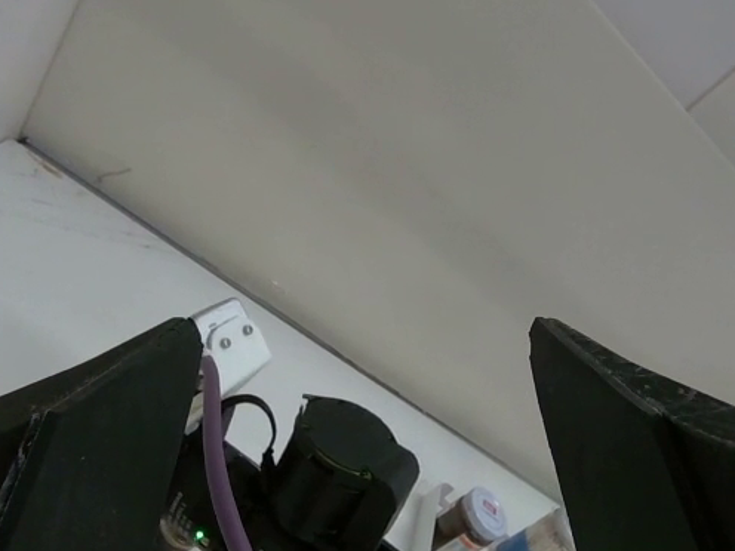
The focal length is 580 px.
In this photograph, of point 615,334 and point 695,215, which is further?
point 615,334

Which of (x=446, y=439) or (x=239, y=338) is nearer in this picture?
(x=239, y=338)

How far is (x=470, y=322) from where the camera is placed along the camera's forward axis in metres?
0.847

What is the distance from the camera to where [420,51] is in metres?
0.645

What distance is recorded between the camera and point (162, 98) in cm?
68.9

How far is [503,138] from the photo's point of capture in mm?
696

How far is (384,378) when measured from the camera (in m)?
0.910

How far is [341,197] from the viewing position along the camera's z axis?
74.8 centimetres

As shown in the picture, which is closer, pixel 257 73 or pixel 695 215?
pixel 257 73

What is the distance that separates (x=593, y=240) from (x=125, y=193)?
62.0 cm

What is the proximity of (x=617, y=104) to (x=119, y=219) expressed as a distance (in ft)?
2.050

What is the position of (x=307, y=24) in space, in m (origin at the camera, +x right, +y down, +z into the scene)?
(-0.066, -0.277, 0.636)

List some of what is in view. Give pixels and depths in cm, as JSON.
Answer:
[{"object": "pale back wall", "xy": [353, 125], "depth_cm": 69.6}]

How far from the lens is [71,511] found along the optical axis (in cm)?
9.0

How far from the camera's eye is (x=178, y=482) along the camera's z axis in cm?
32.9

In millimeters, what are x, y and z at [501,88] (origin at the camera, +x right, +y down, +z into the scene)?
(156, -217, 664)

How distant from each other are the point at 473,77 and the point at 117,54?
40.8 centimetres
